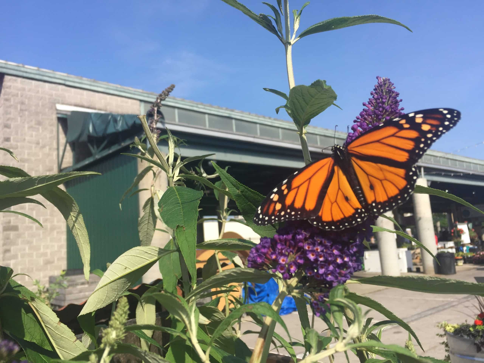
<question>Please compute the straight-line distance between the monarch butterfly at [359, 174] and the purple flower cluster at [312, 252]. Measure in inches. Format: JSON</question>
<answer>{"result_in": 3.1}</answer>
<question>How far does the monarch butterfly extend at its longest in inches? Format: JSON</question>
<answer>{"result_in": 4.0}</answer>
